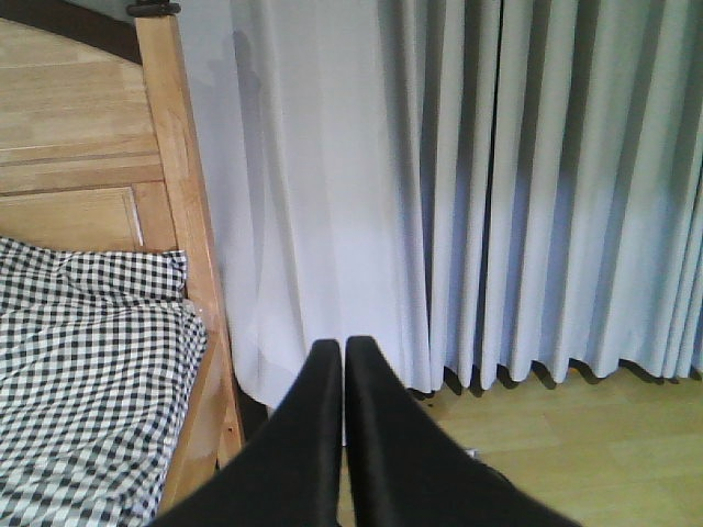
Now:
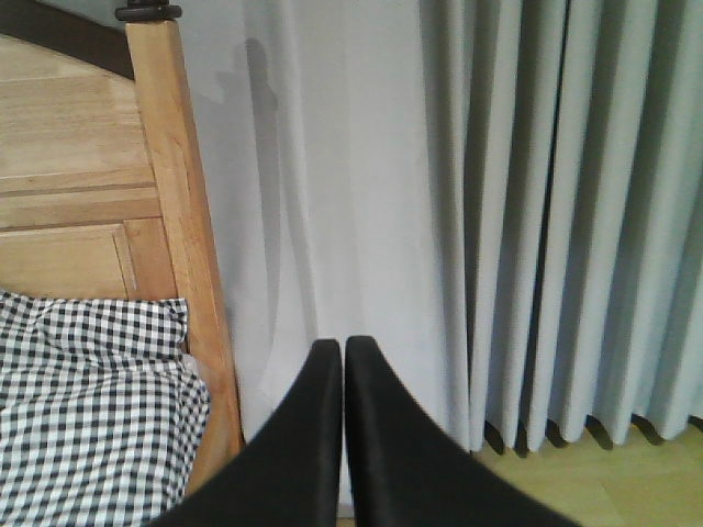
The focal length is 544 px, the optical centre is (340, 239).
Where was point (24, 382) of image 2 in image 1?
[54, 312]
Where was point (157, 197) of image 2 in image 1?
[160, 163]
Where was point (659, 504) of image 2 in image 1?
[591, 431]
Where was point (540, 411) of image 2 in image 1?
[492, 356]
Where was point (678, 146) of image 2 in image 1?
[599, 123]
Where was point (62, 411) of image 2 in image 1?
[87, 332]
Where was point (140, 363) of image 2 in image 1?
[147, 302]
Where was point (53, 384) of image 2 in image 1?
[78, 314]
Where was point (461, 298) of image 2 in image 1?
[420, 255]
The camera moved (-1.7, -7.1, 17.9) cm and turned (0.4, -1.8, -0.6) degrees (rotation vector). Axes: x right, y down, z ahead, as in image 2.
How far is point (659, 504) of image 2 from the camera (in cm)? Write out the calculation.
Match in image 1: (591, 431)
Lens distortion: small
With the camera's turn undone = (591, 431) rotated by (-0.4, 1.8, 0.6) degrees = (611, 441)
Parallax in y = 441 - 504 = -63 px
Pixels from centre = 441 - 239 = 202 px
Depth = (focal length * move down - pixels from centre * move ahead) / parallax = (544 * (-7.1) - 202 * 17.9) / (-63) = (-3862.4 - 3615.8) / (-63) = -7478.2 / (-63) = 118.7 cm
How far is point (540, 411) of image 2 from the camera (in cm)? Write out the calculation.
Match in image 1: (492, 356)
Lens distortion: small
With the camera's turn undone = (492, 356) rotated by (-0.4, 1.8, 0.6) degrees = (510, 363)
Parallax in y = 363 - 411 = -48 px
Pixels from centre = 363 - 239 = 124 px
Depth = (focal length * move down - pixels from centre * move ahead) / parallax = (544 * (-7.1) - 124 * 17.9) / (-48) = (-3862.4 - 2219.6) / (-48) = -6082 / (-48) = 126.7 cm
